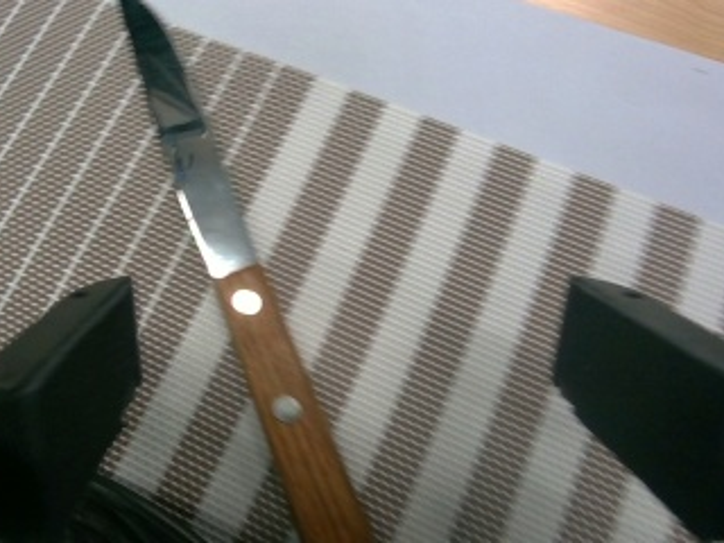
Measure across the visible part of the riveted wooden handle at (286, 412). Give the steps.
Actual span ≈ 1.3 cm
Endpoints: (263, 422), (315, 400)
Apparent span = √((315 − 263)² + (422 − 400)²) = 56 px
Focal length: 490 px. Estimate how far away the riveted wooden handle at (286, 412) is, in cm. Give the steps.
Depth = focal length × actual span / apparent span = 490 × 1.3 / 56 = 11.4 cm
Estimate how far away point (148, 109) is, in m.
0.147
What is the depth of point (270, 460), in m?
0.119
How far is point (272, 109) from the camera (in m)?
0.144
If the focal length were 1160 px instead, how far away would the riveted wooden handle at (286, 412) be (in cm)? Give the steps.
Depth = focal length × actual span / apparent span = 1160 × 1.3 / 56 = 26.9 cm
